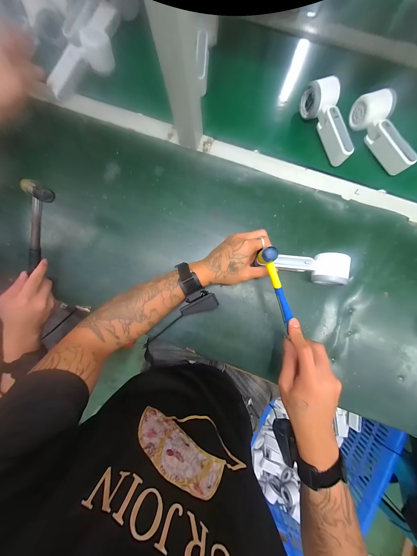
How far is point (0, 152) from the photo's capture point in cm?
38.3

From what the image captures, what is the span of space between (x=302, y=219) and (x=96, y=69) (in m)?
0.536

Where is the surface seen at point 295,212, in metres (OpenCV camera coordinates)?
(0.179, -0.134, 0.386)

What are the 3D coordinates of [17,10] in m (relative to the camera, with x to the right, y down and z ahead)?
(-0.372, -0.520, 0.367)

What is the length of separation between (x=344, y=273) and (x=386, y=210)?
17.2 cm

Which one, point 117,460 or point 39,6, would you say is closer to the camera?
point 117,460

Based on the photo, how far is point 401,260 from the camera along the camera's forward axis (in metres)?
0.372

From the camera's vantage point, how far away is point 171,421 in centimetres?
28.4

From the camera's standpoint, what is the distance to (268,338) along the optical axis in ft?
1.246

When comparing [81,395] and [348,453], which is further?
[348,453]

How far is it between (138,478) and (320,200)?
50.2cm

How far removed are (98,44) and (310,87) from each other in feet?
1.430

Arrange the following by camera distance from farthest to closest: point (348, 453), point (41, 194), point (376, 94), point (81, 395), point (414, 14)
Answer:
point (348, 453) → point (414, 14) → point (376, 94) → point (41, 194) → point (81, 395)

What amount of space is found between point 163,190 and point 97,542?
46.3cm

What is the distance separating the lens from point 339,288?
0.374 metres

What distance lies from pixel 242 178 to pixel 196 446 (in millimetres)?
467

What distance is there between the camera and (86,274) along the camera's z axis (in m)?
0.398

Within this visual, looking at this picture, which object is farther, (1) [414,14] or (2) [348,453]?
(2) [348,453]

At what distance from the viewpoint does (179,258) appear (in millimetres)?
395

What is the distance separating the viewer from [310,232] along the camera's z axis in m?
0.384

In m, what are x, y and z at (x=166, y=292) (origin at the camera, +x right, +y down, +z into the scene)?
(-0.072, 0.025, 0.329)

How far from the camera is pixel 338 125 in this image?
363 mm

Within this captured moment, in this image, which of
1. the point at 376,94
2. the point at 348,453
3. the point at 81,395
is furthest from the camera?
the point at 348,453
